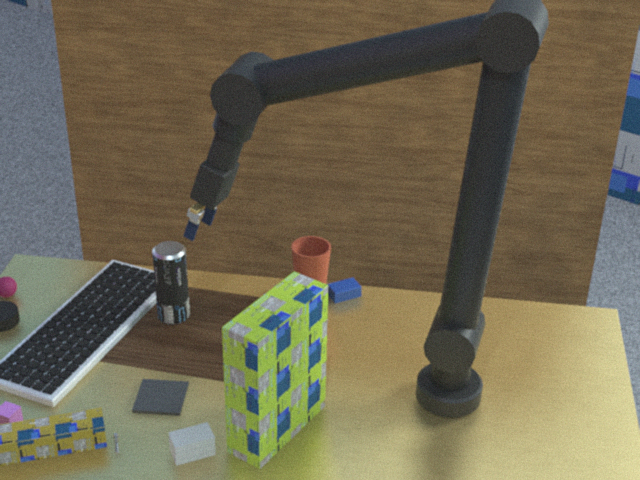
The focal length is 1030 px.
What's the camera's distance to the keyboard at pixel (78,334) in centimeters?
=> 164
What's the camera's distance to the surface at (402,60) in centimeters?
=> 127
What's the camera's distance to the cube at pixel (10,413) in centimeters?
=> 146
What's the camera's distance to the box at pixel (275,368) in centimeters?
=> 136
